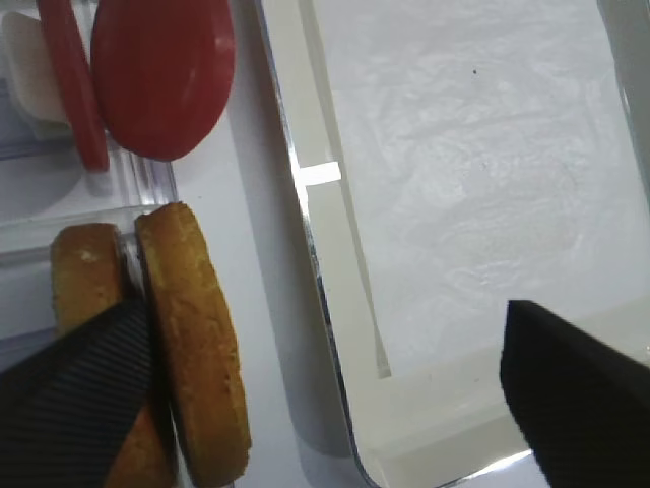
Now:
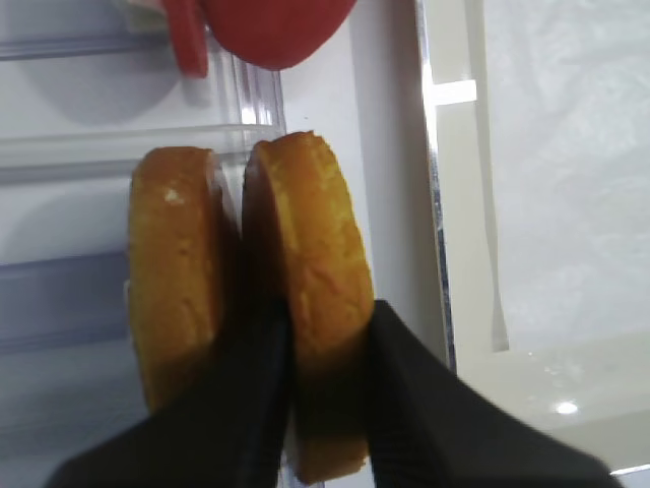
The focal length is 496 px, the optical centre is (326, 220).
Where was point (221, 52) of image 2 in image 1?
[120, 150]
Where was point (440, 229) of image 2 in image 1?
[318, 276]
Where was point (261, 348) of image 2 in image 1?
on the gripper
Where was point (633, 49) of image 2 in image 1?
[451, 125]
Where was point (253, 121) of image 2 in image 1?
[152, 203]
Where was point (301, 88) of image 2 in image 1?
[192, 173]
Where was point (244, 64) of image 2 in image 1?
[141, 159]
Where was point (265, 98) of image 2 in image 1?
[162, 184]
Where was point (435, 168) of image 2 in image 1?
[308, 227]
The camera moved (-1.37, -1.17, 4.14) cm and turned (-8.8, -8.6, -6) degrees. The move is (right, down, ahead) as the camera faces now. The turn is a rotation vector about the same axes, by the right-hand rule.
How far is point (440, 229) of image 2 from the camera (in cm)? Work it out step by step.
Same point in image 1: (318, 276)
Lens distortion: small
Corrected for the turn = (318, 276) rotated by (8.8, 8.6, 6) degrees = (391, 202)
Disparity in x = 391 - 440 = -49 px
Pixels from centre = 391 - 326 = 65 px
Depth = (focal length * move right - pixels from centre * move ahead) / disparity = (496 * (-1.37) - 65 * 4.14) / (-49) = (-679.52 - 269.1) / (-49) = -948.62 / (-49) = 19.4 cm
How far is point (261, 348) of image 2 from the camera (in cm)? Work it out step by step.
Same point in image 1: it moves with the camera, so can't triangulate
Depth by eye ≈ 9.2 cm
